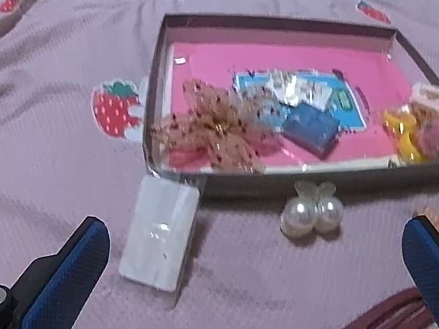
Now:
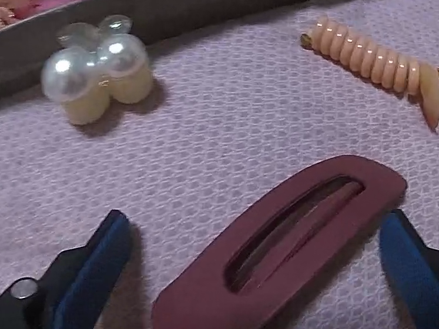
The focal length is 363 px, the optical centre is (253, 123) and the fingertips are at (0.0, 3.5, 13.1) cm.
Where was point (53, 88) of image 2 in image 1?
[291, 218]
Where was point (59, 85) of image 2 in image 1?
[295, 218]
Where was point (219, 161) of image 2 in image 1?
[365, 276]
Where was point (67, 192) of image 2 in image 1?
[281, 274]
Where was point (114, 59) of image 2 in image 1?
[328, 212]
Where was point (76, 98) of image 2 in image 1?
[302, 227]
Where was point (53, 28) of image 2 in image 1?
[291, 180]
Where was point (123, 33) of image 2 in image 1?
[333, 198]
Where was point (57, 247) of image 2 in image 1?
[273, 302]
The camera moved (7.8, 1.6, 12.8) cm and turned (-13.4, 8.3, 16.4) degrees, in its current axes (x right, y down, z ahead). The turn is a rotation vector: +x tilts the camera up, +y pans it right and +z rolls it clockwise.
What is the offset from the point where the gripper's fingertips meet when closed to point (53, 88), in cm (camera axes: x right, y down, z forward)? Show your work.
In image 1: (291, 218)
Lens distortion: too large to triangulate
Depth ≈ 12.5 cm
Right of the camera ≈ -7.8 cm
Down from the camera ≈ -1.3 cm
From the fingertips = (right, down, depth) − fingertips = (-7.8, -1.3, 12.5) − (0.0, 3.5, 13.1) = (-7.8, -4.8, -0.6) cm
Between the fingers? no
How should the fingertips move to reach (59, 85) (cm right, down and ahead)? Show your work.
In image 1: (295, 218)
Lens distortion: too large to triangulate
Depth ≈ 12.5 cm
Right of the camera ≈ -7.5 cm
Down from the camera ≈ -1.4 cm
From the fingertips = (right, down, depth) − fingertips = (-7.5, -1.4, 12.5) − (0.0, 3.5, 13.1) = (-7.5, -4.9, -0.6) cm
Between the fingers? no
